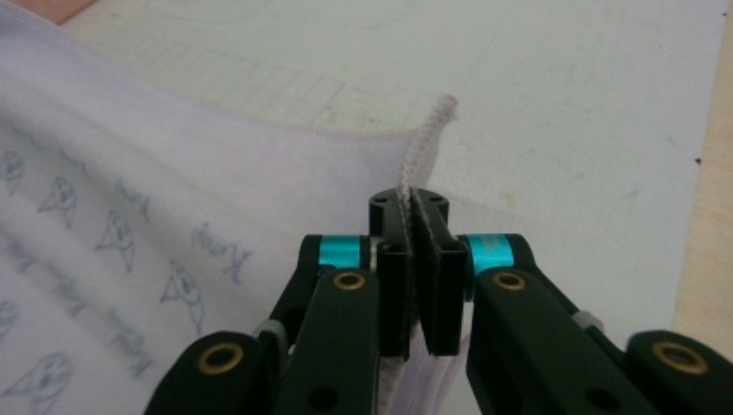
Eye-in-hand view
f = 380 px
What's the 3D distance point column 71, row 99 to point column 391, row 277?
roughly 26.8 centimetres

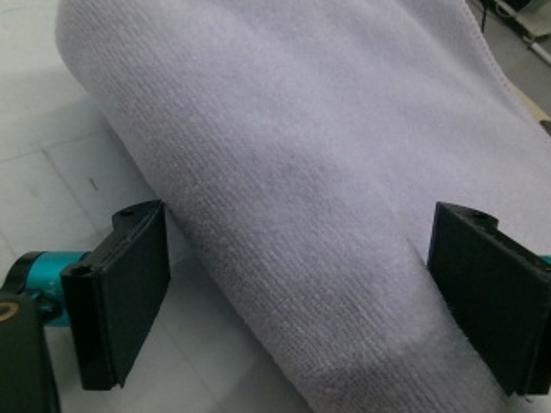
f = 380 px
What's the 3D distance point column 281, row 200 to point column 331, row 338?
roughly 2.9 centimetres

